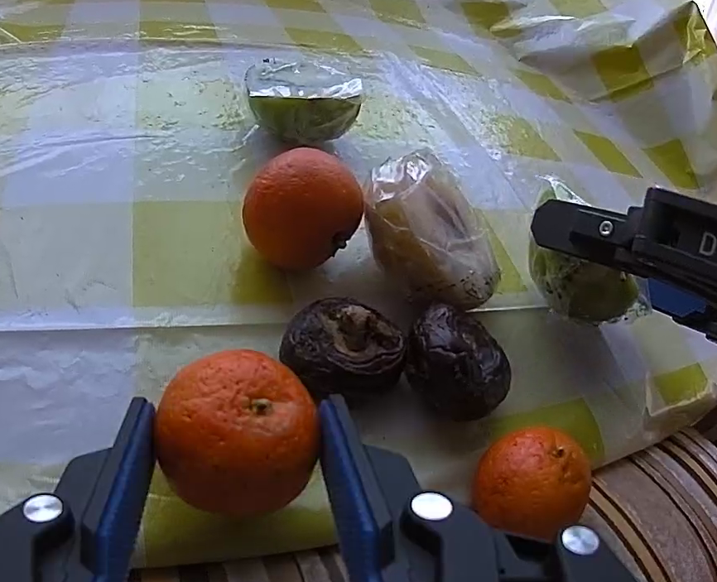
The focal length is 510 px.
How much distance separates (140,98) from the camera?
0.244m

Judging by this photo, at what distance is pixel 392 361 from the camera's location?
155 mm

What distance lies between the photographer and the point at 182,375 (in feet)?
0.374

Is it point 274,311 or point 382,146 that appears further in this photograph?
point 382,146

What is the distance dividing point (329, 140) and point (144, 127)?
0.096 meters

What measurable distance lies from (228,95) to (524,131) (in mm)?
215

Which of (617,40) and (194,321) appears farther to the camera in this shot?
(617,40)

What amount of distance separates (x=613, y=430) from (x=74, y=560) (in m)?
0.199

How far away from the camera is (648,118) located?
447 mm

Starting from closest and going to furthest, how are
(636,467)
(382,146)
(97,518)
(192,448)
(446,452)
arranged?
(97,518), (192,448), (446,452), (636,467), (382,146)

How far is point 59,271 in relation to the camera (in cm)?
15.8

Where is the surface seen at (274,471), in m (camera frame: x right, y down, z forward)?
(-0.017, 0.039, 0.103)

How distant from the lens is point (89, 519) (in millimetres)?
69

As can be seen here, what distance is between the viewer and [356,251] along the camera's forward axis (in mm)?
210

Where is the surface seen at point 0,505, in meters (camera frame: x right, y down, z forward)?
(-0.092, 0.059, 0.103)

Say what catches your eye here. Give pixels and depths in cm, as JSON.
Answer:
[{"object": "pale wrapped fruit", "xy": [432, 231], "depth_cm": 17.5}, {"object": "small orange", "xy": [531, 480], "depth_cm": 13.2}]

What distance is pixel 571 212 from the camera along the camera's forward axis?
0.575 ft

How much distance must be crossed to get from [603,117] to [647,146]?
0.183 ft
